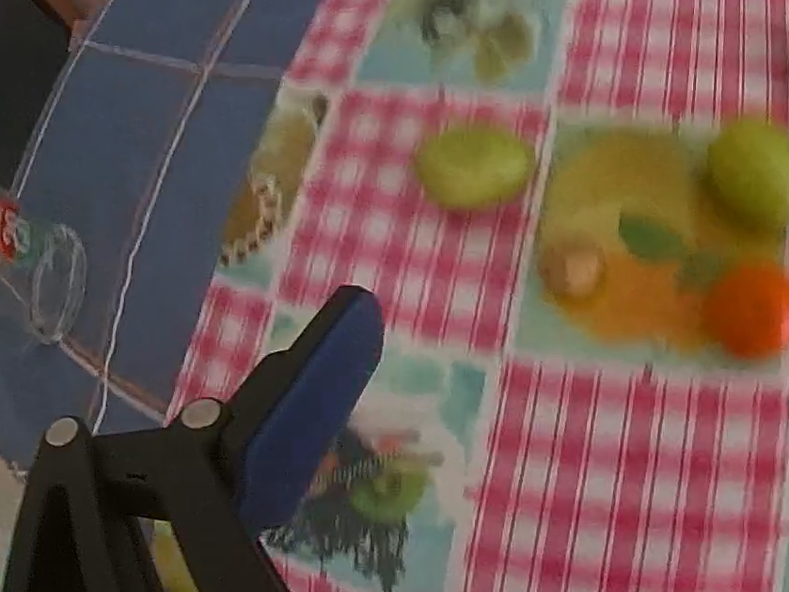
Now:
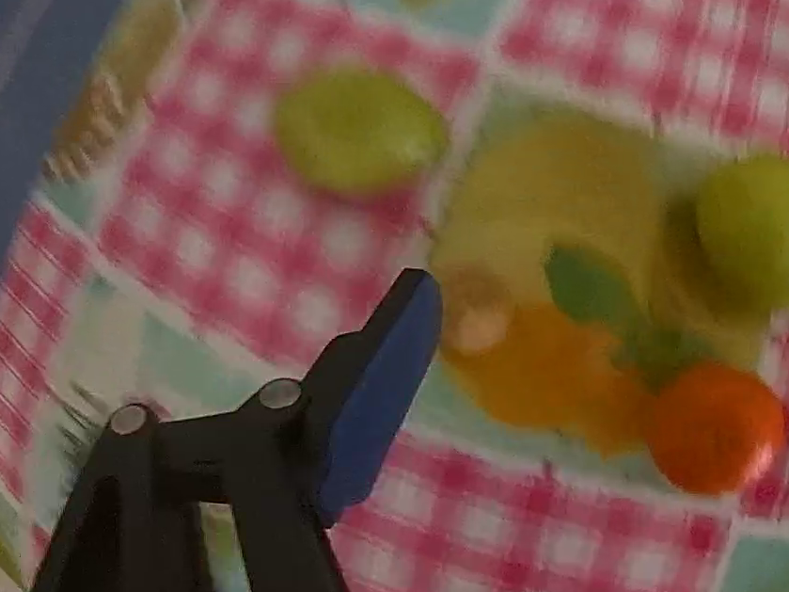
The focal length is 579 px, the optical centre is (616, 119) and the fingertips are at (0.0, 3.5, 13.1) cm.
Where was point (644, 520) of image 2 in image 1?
[725, 397]
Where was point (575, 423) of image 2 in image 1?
[660, 332]
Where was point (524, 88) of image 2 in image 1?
[578, 121]
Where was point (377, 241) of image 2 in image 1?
[500, 242]
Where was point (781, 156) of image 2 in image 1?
[767, 126]
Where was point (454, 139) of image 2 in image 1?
[541, 163]
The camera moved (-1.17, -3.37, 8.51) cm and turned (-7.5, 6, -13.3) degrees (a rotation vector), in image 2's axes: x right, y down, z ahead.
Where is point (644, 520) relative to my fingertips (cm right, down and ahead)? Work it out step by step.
Same point in image 1: (725, 397)
Lens distortion: too large to triangulate
Depth by eye ≈ 14.9 cm
Right of the camera ≈ 0.9 cm
Down from the camera ≈ 12.5 cm
Offset = (right, down, depth) - fingertips = (0.9, 12.5, 14.9) - (0.0, 3.5, 13.1) = (0.9, 9.0, 1.8) cm
Between the fingers? no
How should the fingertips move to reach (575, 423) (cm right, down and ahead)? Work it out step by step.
Same point in image 1: (660, 332)
Lens distortion: too large to triangulate
Depth by eye ≈ 15.9 cm
Right of the camera ≈ -1.3 cm
Down from the camera ≈ 9.2 cm
Offset = (right, down, depth) - fingertips = (-1.3, 9.2, 15.9) - (0.0, 3.5, 13.1) = (-1.3, 5.7, 2.8) cm
Between the fingers? no
